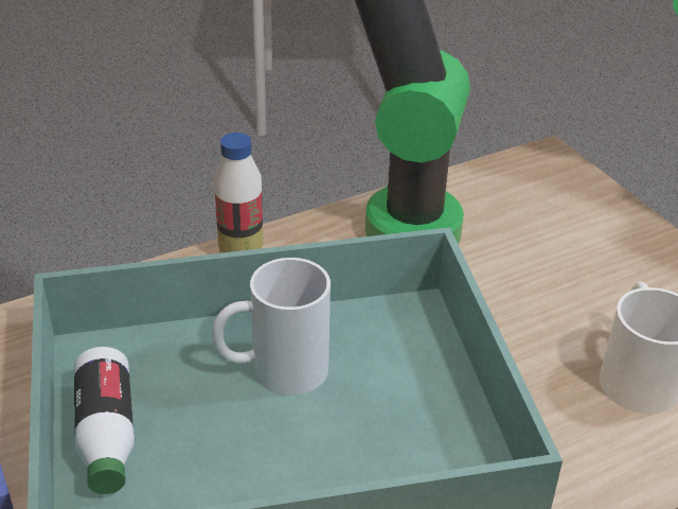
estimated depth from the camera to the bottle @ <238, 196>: 1024 mm
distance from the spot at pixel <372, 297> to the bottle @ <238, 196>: 169 mm
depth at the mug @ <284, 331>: 891 mm
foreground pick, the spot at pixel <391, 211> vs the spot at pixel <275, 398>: the spot at pixel <275, 398>
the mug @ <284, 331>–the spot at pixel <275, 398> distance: 79 mm
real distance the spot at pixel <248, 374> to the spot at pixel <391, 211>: 253 mm
